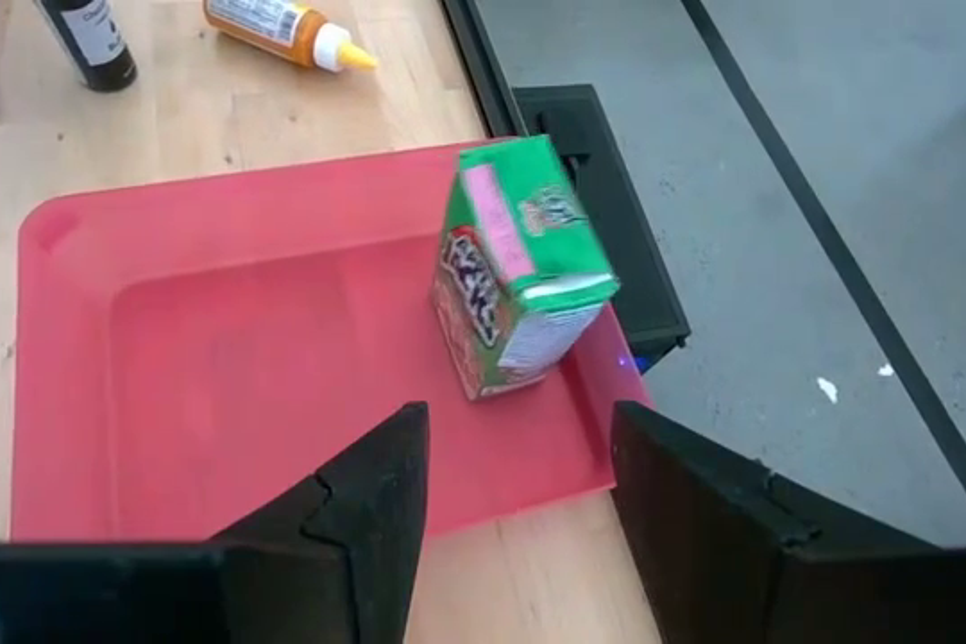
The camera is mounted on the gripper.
The move that takes the tool tip to the small bottle located at (283, 36), in its own frame, is 0.127 m to the left, 0.099 m up and 0.318 m forward.
Looking down the gripper's axis, the fingertips are behind the green packet located at (525, 285) by 0.104 m.
The left/right gap between the gripper fingers and the pink tray located at (231, 338) measures 0.137 m to the left.
Only counting the approach direction, the pink tray located at (231, 338) is forward of the fingertip plane by 0.196 m.
With the gripper as reference, the green packet located at (525, 285) sits to the right.
